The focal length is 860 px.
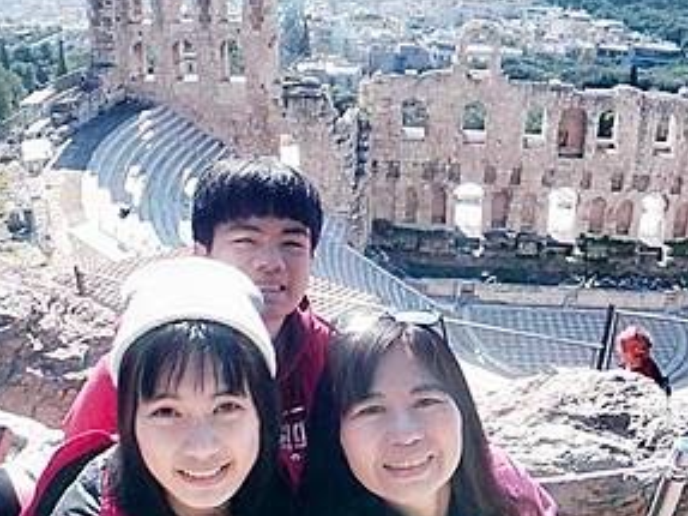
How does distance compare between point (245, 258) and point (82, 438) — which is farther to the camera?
point (245, 258)

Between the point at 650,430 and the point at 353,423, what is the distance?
319cm

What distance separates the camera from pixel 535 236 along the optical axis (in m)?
25.8

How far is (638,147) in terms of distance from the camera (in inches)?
995

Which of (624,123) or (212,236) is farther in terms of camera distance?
(624,123)

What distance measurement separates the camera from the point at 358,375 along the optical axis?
2696 mm

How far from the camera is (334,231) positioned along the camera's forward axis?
22906 millimetres

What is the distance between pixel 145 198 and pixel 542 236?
12.7 metres

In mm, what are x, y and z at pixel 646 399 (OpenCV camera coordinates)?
(1931, 897, 5516)

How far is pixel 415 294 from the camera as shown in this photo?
63.4 feet

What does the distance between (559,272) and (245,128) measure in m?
9.88

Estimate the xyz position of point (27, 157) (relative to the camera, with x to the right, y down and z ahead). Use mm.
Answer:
(-7139, -2289, 19310)

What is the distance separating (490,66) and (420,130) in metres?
2.84

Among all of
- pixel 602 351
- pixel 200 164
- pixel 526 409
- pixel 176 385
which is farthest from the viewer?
pixel 200 164

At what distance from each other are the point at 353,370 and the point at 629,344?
189 inches

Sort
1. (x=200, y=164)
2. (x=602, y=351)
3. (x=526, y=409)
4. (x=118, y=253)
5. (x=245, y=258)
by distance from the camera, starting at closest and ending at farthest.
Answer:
(x=245, y=258), (x=526, y=409), (x=602, y=351), (x=118, y=253), (x=200, y=164)

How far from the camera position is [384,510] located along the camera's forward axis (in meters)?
2.80

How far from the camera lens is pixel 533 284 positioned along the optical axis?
23.1 metres

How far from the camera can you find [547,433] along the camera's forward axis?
5237 mm

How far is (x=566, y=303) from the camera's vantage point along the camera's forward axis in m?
21.4

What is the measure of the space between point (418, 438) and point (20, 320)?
5986 mm

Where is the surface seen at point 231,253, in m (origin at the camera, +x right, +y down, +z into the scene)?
(-0.46, -0.02, 3.53)

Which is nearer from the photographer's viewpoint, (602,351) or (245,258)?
(245,258)
